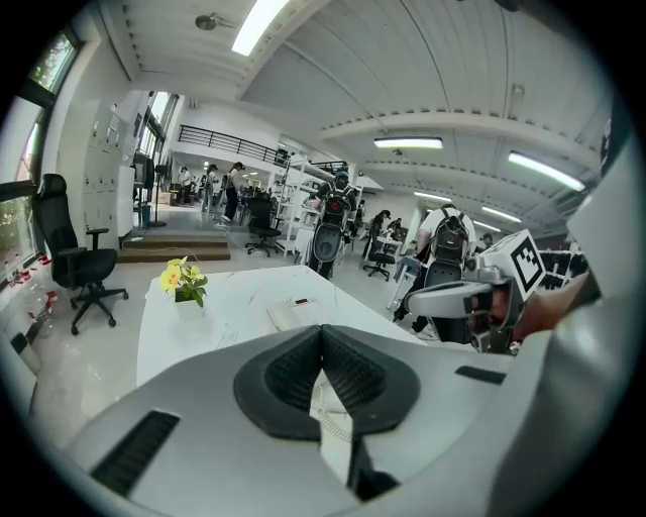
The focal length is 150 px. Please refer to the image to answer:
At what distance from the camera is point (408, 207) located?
15.428 feet

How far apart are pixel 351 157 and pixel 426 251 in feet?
12.495

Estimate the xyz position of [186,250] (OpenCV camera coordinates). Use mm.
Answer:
(-2025, -64, 1844)

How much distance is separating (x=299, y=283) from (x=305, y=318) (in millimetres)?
288

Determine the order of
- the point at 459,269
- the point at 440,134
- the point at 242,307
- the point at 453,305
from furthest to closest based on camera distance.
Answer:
the point at 440,134 → the point at 459,269 → the point at 242,307 → the point at 453,305

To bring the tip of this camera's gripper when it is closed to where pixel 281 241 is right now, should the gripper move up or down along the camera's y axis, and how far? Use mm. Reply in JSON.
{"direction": "up", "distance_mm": 350}

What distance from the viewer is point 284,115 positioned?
2.342m

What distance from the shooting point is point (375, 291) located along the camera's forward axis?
252.0 cm

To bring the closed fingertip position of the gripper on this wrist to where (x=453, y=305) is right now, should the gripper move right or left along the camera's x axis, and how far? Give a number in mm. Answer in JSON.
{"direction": "right", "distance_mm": 137}

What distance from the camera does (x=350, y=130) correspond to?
99.06 inches

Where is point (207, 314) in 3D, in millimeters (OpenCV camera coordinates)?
(-310, 162, 343)

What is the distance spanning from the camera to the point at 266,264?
2501 millimetres

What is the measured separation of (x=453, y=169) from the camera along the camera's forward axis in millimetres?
2670

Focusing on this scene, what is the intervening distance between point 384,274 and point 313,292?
305.0 centimetres

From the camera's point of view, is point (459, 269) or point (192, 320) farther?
point (459, 269)

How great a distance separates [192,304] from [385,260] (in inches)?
132.13

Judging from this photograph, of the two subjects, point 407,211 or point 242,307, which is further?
point 407,211

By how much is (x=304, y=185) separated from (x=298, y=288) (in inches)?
118.52

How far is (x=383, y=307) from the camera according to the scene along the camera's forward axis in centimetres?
206.0

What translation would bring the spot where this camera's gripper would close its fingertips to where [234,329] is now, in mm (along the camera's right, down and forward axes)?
(-227, 136, 223)

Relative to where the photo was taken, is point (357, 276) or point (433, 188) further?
point (433, 188)

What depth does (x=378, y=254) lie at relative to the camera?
3.228 metres

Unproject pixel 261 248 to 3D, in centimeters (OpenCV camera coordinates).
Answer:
(-121.8, -13.0, 300.4)

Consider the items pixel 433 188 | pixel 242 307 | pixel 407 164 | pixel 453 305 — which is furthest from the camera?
pixel 433 188

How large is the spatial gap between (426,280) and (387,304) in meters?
1.111

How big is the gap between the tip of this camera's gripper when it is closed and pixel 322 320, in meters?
0.300

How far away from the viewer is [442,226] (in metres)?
1.158
